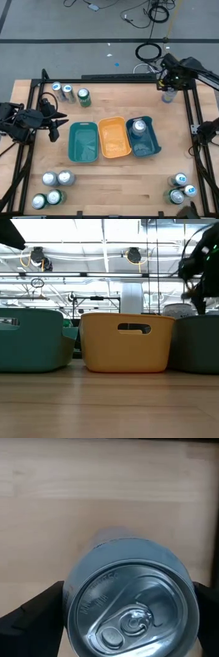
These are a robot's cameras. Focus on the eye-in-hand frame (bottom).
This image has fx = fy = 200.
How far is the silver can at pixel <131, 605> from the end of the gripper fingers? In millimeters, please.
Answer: 26 mm from the fingertips.
